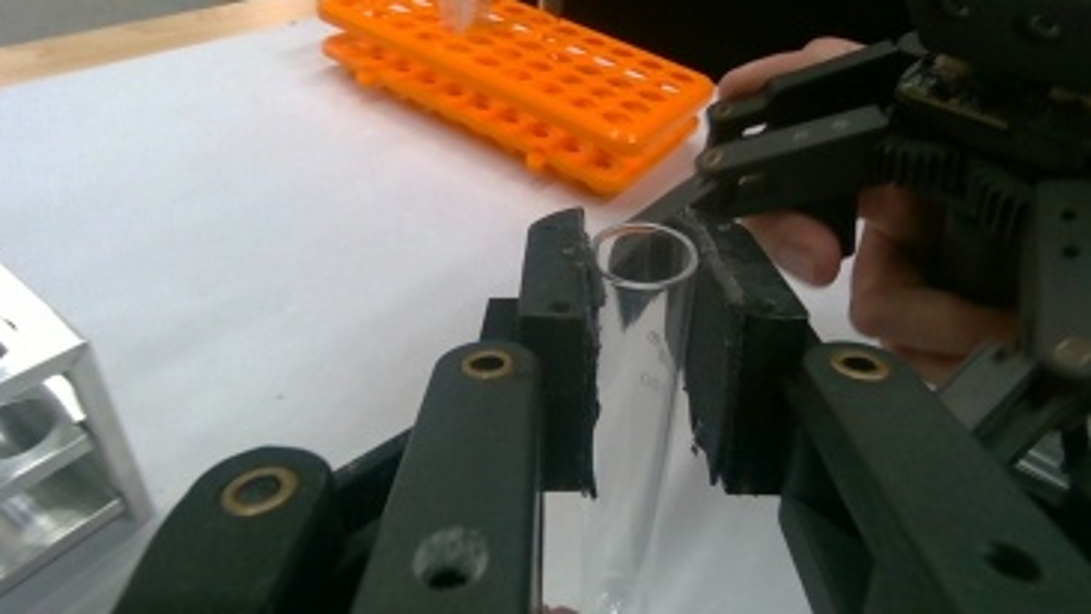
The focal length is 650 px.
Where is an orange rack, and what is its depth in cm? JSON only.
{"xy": [555, 90], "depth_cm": 37.4}
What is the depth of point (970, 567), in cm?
4.7
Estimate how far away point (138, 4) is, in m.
1.471
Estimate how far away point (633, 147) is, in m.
0.343
